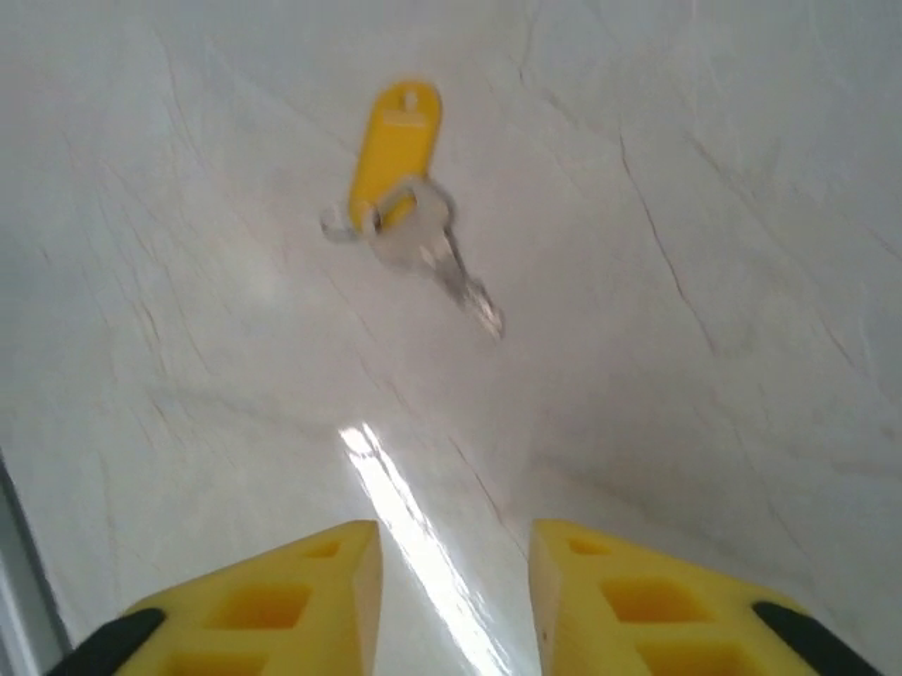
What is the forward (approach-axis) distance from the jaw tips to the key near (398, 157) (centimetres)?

10.3 centimetres more.

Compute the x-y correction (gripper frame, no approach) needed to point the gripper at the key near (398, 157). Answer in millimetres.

Shift 16 millimetres left and 49 millimetres up.

